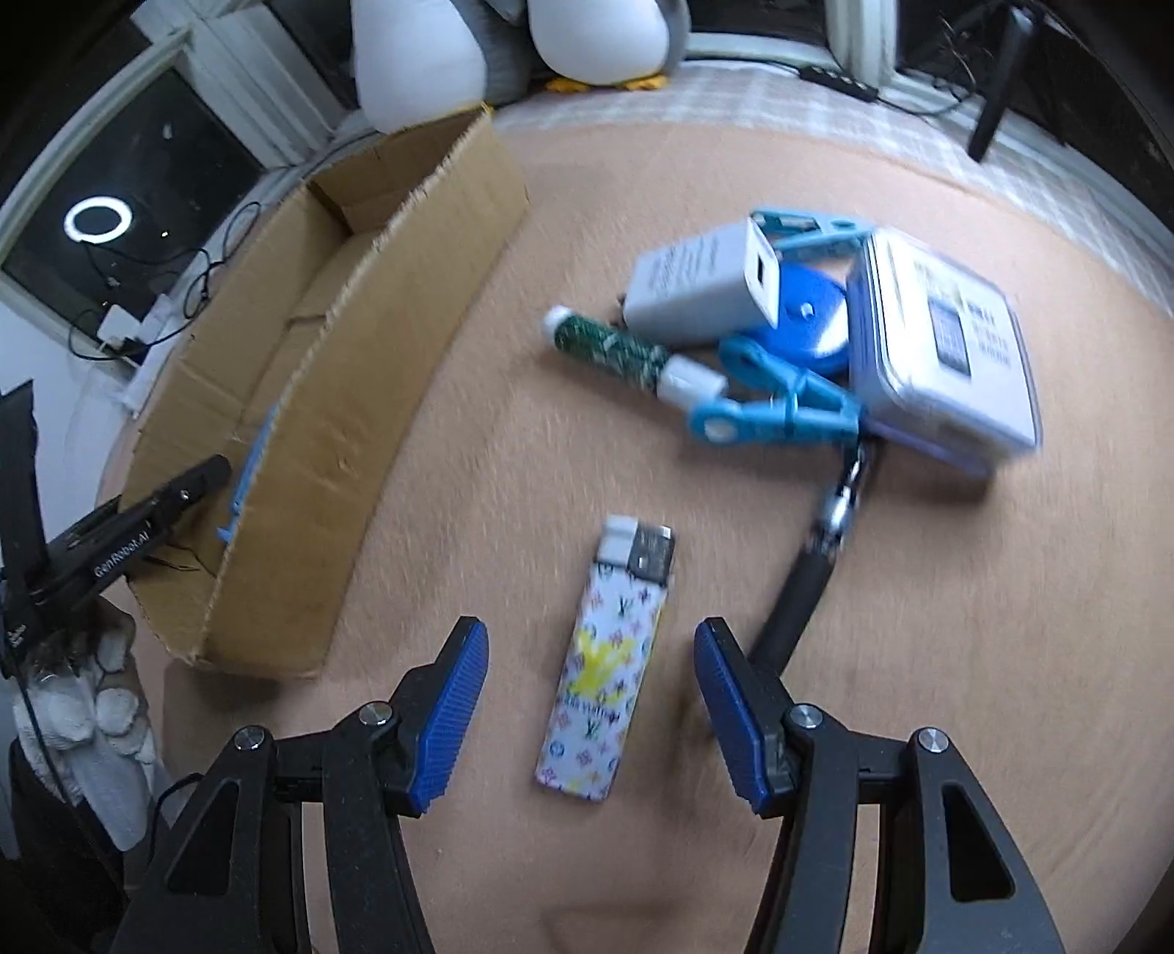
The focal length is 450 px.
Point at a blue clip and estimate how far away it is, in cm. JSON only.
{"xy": [805, 409], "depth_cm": 11.9}
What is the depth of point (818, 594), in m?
0.112
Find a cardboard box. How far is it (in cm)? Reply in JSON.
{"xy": [332, 319], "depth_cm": 11.4}
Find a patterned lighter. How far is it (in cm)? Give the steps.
Pixel: (625, 591)
Edges: (569, 647), (645, 668)
Apparent size = √((645 − 569)² + (668 − 647)²) = 79 px
Actual size ≈ 2.3 cm
Depth = focal length × actual size / apparent size = 450 × 2.3 / 79 = 13.1 cm
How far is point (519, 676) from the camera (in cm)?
13.5
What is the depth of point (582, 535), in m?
0.144
